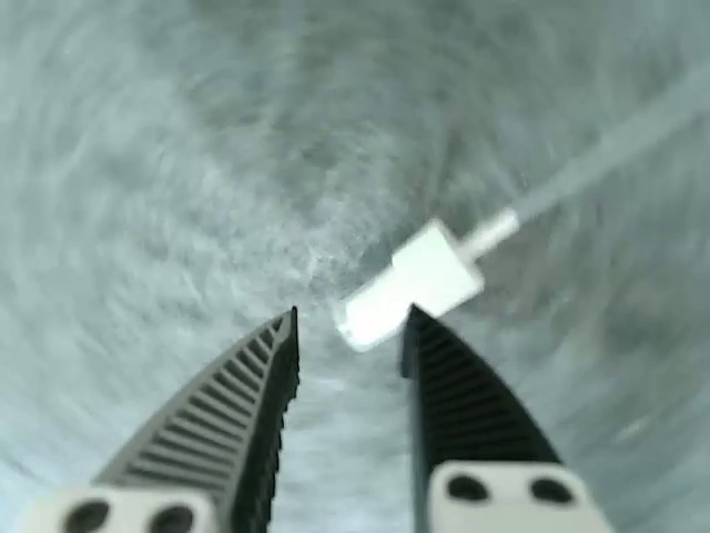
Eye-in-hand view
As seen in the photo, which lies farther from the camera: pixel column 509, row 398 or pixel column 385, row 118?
Pixel column 385, row 118.

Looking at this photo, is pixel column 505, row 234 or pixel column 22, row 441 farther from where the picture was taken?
Pixel column 22, row 441.

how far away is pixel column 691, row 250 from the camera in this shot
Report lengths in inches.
6.0 inches.

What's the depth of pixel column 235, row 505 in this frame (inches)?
3.0 inches.

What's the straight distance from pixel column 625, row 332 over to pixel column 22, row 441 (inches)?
8.4 inches.

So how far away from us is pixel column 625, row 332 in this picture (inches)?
6.5 inches.

